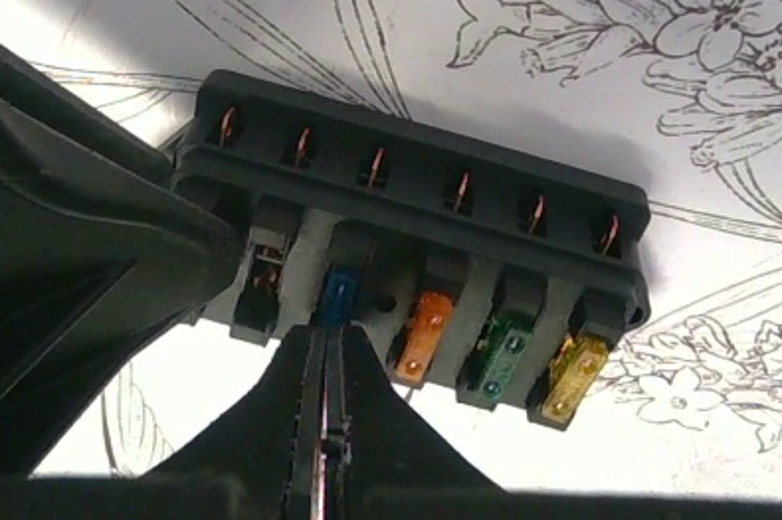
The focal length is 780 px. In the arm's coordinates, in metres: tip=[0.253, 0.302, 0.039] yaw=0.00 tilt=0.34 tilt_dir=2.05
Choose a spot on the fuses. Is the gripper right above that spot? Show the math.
Fuses: pixel (424, 335)
Spot straight below the gripper: (313, 309)
Error right in the image ~ 0.023 m
Error up in the image ~ 0.003 m
Image right, in the arm's axes = (cos(yaw), sin(yaw)) = (cos(0.00), sin(0.00)) = (1.000, 0.000)
Image up, in the arm's axes = (-sin(yaw), cos(yaw)) = (0.000, 1.000)
Move = error right * image right + error up * image up = 0.023 * (1.000, 0.000) + 0.003 * (0.000, 1.000) = (0.023, 0.003) m
Goal = tip + move = (0.253, 0.302) + (0.023, 0.003) = (0.276, 0.305) m
Distance to move = sqrt(0.023**2 + 0.003**2) = 0.023 m
Lined up (within 0.02 m)? 0.023 >= 0.02, so no
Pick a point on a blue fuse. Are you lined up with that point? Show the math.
Blue fuse: pixel (337, 293)
Spot straight below the gripper: (313, 309)
Error right in the image ~ 0.006 m
Error up in the image ~ 0.009 m
Image right, in the arm's axes = (cos(yaw), sin(yaw)) = (cos(0.00), sin(0.00)) = (1.000, 0.000)
Image up, in the arm's axes = (-sin(yaw), cos(yaw)) = (0.000, 1.000)
Move = error right * image right + error up * image up = 0.006 * (1.000, 0.000) + 0.009 * (0.000, 1.000) = (0.006, 0.009) m
Goal = tip + move = (0.253, 0.302) + (0.006, 0.009) = (0.259, 0.311) m
Distance to move = sqrt(0.006**2 + 0.009**2) = 0.011 m
Lined up (within 0.02 m)? 0.011 < 0.02, so yes
